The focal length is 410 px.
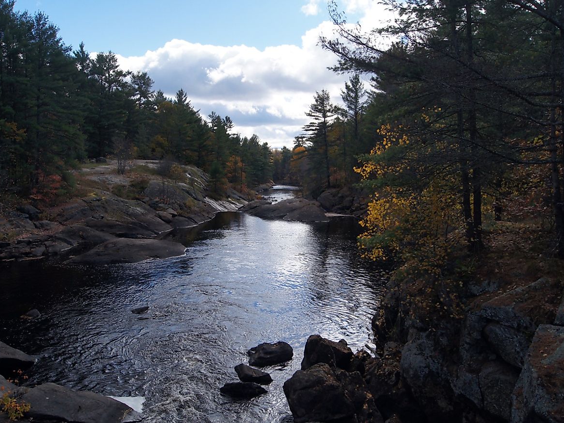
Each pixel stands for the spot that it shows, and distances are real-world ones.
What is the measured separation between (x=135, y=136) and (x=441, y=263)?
6454 centimetres

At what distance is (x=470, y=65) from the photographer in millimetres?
10596

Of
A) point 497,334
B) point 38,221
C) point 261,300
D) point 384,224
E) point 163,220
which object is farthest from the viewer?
point 163,220

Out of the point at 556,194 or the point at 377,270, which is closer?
the point at 556,194

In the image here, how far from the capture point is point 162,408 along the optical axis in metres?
12.3

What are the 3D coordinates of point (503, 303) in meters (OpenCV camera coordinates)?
(5.75, 2.38, 10.60)

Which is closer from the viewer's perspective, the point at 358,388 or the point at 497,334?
the point at 497,334

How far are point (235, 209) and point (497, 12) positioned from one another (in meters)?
58.6

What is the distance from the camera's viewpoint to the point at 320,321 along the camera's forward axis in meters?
19.5

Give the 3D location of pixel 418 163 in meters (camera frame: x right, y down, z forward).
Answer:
(4.27, -1.49, 12.75)

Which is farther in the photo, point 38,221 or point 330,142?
point 330,142

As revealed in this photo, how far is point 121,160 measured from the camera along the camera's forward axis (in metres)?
55.9

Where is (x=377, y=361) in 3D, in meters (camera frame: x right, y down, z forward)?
(3.34, 5.24, 14.20)

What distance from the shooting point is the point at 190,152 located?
73.1m

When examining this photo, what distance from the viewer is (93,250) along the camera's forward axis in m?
30.7

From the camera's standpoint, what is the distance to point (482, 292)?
11.9 metres

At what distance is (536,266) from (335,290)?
13473 millimetres

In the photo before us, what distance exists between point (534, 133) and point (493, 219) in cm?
458

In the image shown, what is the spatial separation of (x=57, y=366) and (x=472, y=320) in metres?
13.9

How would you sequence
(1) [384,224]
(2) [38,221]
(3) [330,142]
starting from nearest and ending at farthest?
(1) [384,224], (2) [38,221], (3) [330,142]

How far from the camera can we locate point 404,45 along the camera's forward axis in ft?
41.3

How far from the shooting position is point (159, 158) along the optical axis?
68.9m

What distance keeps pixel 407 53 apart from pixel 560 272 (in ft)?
25.0
